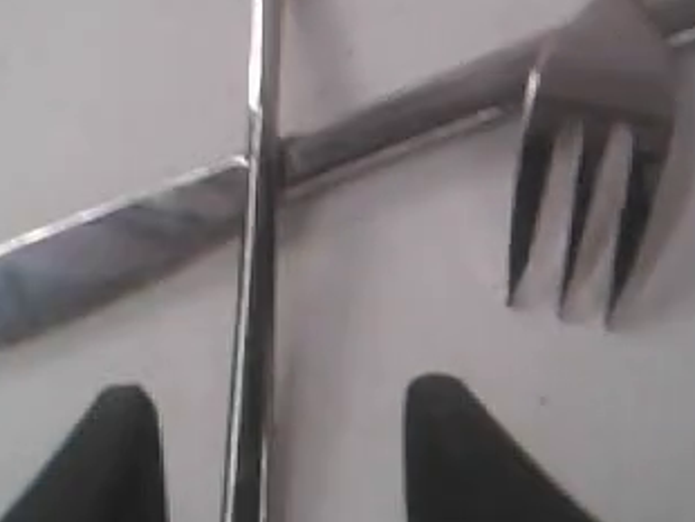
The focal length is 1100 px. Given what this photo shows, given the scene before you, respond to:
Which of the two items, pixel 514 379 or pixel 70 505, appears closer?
pixel 70 505

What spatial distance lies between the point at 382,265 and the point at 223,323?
0.03 metres

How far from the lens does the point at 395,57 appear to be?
20.4 centimetres

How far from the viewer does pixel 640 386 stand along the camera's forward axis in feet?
0.64

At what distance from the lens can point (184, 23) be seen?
0.21m

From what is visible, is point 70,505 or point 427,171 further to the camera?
point 427,171

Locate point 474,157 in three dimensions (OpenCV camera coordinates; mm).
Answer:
(23, -19, 201)

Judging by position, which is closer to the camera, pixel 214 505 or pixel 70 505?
pixel 70 505

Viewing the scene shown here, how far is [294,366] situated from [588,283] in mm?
53

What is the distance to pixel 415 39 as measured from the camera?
204 millimetres

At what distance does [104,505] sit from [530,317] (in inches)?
4.45

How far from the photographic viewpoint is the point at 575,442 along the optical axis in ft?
0.64

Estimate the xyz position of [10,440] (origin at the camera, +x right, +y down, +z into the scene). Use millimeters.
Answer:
(-60, 32, 194)

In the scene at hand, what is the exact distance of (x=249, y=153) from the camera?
0.648 ft

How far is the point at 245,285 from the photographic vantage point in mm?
194

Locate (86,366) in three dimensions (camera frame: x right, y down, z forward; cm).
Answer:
(-4.7, 1.9, 19.7)

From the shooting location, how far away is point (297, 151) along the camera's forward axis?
198 mm

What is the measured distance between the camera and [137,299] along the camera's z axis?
198mm

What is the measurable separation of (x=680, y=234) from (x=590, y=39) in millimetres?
38

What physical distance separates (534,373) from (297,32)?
3.00 inches
